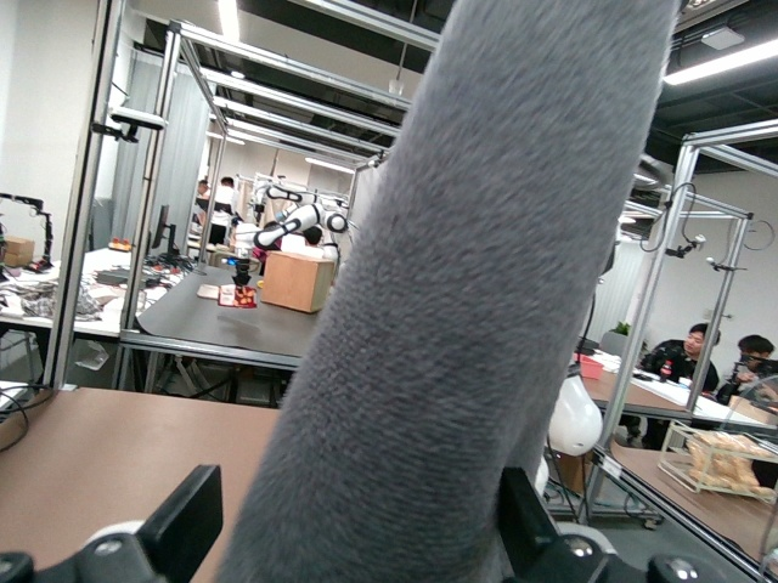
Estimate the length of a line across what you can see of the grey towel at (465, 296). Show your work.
Actual size ≈ 6.6 cm
Edge pixels: (346, 259), (578, 333)
Apparent size = sqrt((578 - 346)^2 + (333 - 259)^2) = 244 px
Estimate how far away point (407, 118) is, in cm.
12.0
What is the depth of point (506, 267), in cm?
11.4
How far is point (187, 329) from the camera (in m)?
1.95
